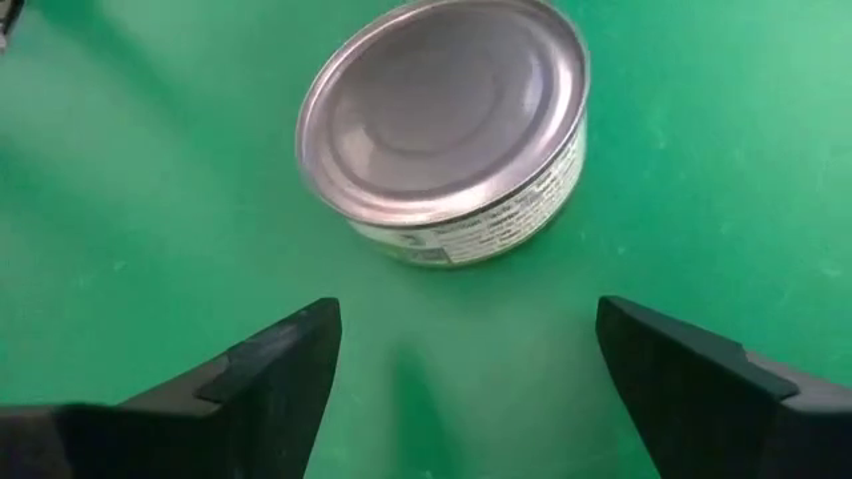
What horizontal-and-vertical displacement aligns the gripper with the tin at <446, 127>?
0.3 inches left, then 1.7 inches up
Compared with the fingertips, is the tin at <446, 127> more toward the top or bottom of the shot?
top
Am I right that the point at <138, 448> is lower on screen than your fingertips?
yes
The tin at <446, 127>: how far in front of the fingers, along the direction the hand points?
0.6 inches
